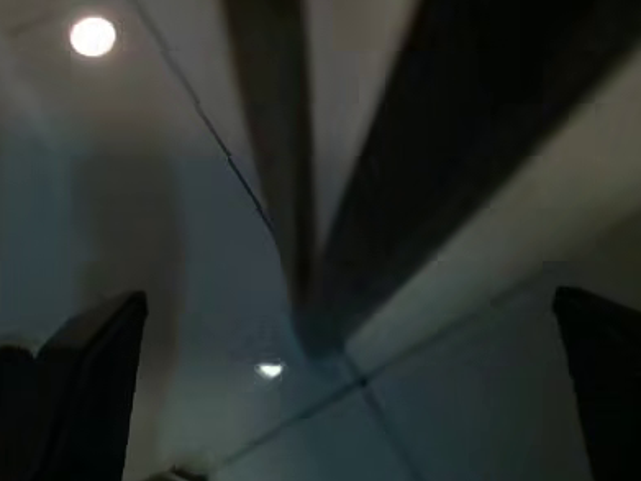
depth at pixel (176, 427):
60 centimetres
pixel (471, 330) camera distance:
65 centimetres
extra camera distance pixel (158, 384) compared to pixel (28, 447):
54 centimetres
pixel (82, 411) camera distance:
8 centimetres
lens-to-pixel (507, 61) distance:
13 centimetres
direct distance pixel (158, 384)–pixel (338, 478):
18 centimetres
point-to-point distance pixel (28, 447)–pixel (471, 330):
61 centimetres
